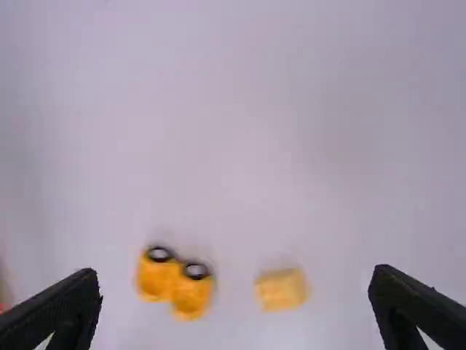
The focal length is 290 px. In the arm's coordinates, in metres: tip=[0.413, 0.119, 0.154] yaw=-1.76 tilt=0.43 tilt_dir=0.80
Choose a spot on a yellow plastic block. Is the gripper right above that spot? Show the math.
Yellow plastic block: pixel (282, 289)
Where the gripper would land: (308, 172)
Gap right in the picture ≈ -0.018 m
Gap up in the picture ≈ -0.118 m
Picture right, in the arm's axes = (cos(yaw), sin(yaw)) = (cos(-1.76), sin(-1.76)) = (-0.188, -0.982)
Picture up, in the arm's axes = (-sin(yaw), cos(yaw)) = (0.982, -0.188)
Move = gap right × picture right + gap up × picture up = -0.018 × (-0.188, -0.982) + (-0.118) × (0.982, -0.188) = (-0.112, 0.040) m
New position = tip + move = (0.413, 0.119) + (-0.112, 0.040) = (0.301, 0.159) m
Distance to move = √((-0.112)² + 0.040²) = 0.119 m
Lined up (within 0.02 m)? 0.119 ≥ 0.02, so no
